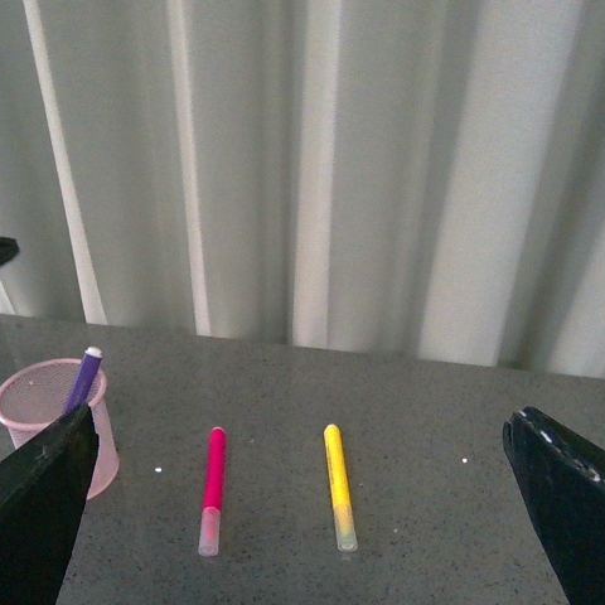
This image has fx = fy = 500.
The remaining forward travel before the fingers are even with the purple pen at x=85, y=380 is 24 cm.
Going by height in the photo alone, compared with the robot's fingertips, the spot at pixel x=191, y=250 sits higher.
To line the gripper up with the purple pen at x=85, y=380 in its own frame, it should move 14 cm to the left and 18 cm down.
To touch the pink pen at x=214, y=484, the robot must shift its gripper 4 cm to the left, 29 cm down and 23 cm forward.
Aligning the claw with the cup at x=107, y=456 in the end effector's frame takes 14 cm to the left and 27 cm down.
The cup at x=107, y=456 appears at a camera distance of 45 cm.
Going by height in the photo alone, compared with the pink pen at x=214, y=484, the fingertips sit higher.
